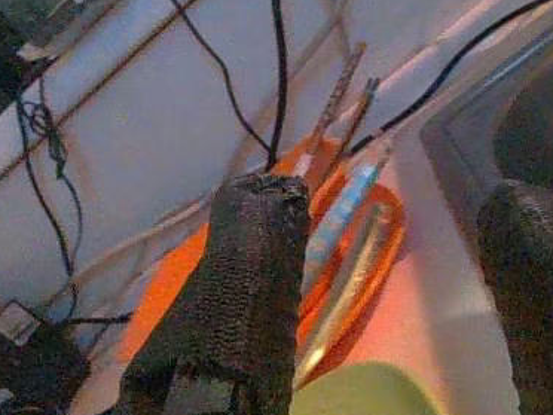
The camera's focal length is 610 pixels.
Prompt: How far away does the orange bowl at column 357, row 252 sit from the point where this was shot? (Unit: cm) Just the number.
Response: 31.5

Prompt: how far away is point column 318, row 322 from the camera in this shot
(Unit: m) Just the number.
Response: 0.293

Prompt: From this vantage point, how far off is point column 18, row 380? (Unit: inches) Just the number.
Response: 21.9

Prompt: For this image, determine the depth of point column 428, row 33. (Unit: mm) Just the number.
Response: 501

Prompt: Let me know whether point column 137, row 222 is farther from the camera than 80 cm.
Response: No

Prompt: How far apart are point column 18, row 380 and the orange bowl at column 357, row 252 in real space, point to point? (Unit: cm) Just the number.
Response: 38.0

